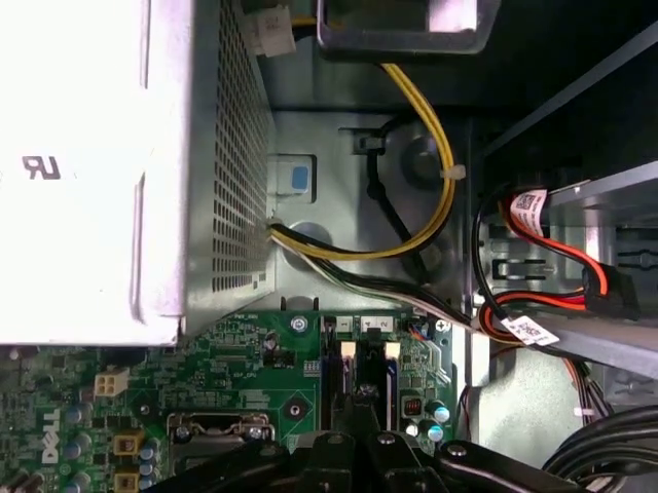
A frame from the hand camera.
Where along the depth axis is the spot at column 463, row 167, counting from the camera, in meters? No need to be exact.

It's about 0.15 meters away.

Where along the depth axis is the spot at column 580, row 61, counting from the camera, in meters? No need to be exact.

It's about 0.16 meters away.

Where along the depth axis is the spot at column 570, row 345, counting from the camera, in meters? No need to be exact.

It's about 0.13 meters away.

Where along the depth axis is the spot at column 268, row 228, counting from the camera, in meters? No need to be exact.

It's about 0.19 meters away.

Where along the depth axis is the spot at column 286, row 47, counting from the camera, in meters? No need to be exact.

It's about 0.14 meters away.

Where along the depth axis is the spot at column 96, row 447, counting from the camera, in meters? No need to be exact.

It's about 0.20 meters away.

